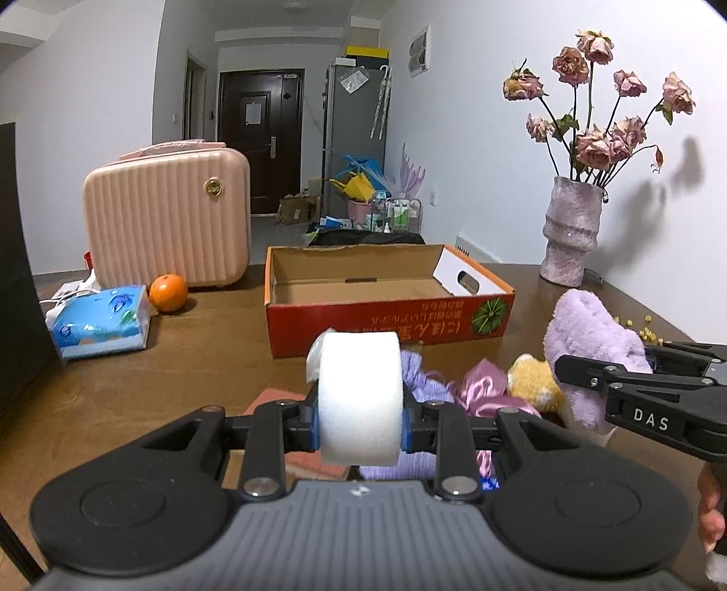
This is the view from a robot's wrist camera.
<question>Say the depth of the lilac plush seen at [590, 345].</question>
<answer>17.9 cm</answer>
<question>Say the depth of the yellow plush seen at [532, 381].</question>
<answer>29.7 cm</answer>
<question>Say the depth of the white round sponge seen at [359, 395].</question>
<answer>11.3 cm</answer>
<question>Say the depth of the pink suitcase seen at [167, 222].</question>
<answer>46.7 cm</answer>
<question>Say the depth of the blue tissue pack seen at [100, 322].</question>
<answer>33.4 cm</answer>
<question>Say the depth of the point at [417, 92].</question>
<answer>199.2 cm</answer>
